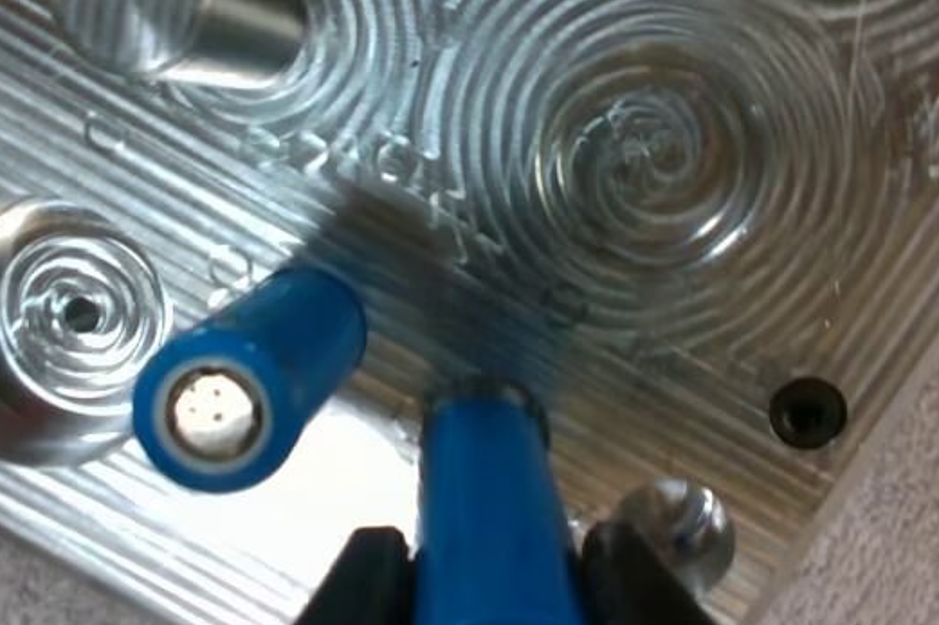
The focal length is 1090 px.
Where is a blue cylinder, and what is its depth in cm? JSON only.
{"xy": [229, 395], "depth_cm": 11.4}
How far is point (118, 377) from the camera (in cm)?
16.5
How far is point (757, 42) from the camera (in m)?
0.148
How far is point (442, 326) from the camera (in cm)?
15.8
